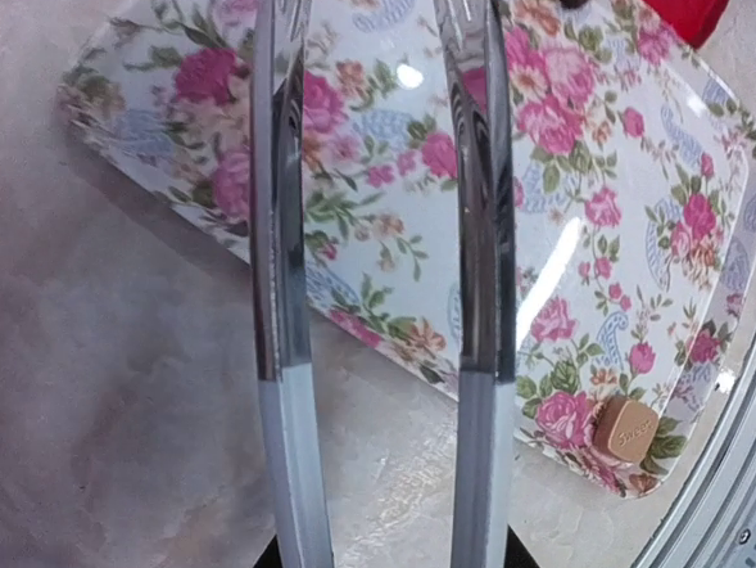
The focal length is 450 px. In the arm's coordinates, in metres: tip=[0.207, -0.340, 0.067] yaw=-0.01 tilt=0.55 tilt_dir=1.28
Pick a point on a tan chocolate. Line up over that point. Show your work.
Tan chocolate: pixel (627, 423)
Spot straight below the gripper: (363, 445)
Offset right in the image ≈ 0.105 m
Offset up in the image ≈ -0.002 m
Image right, in the arm's axes = (cos(yaw), sin(yaw)) = (cos(-0.01), sin(-0.01)) = (1.000, -0.010)
Image up, in the arm's axes = (-sin(yaw), cos(yaw)) = (0.010, 1.000)
Move = offset right × image right + offset up × image up = 0.105 × (1.000, -0.010) + (-0.002) × (0.010, 1.000) = (0.105, -0.003) m
Goal = tip + move = (0.207, -0.340) + (0.105, -0.003) = (0.312, -0.343) m
Distance to move = √(0.105² + (-0.003)²) = 0.105 m
Lined up to begin with (within 0.02 m)? 0.105 ≥ 0.02, so no
